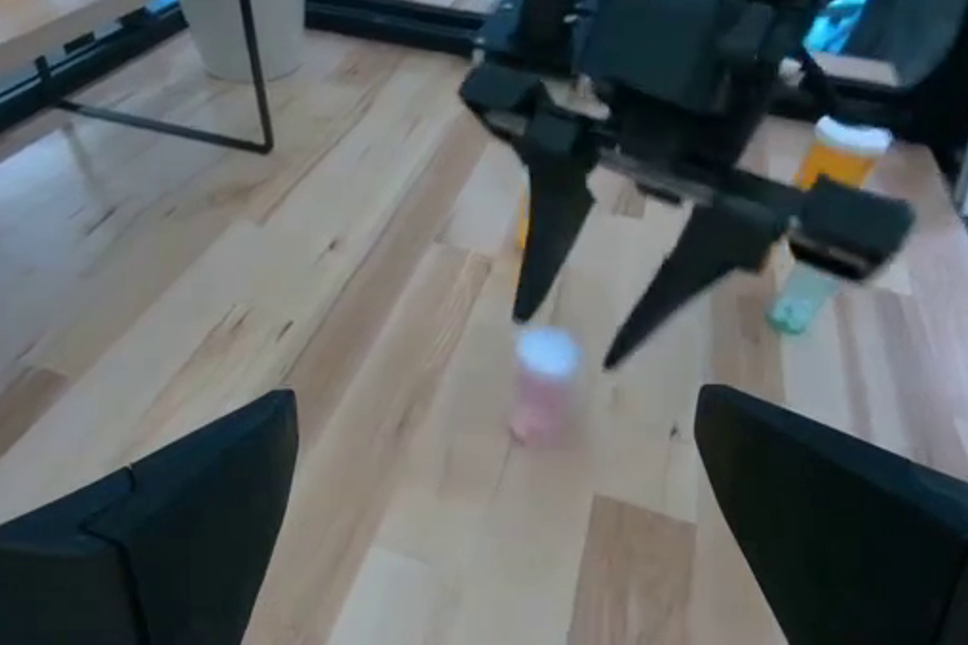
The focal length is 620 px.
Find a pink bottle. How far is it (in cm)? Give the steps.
Location: (550, 356)
Opposite edges: (517, 383), (570, 388)
Apparent span = √((570 − 517)² + (388 − 383)²) = 53 px
Actual span ≈ 2.4 cm
Depth = focal length × actual span / apparent span = 620 × 2.4 / 53 = 28.1 cm
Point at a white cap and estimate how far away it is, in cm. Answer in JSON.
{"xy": [866, 141], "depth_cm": 40.8}
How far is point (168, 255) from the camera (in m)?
0.388
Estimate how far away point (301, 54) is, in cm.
59.2
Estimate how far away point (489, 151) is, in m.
0.498
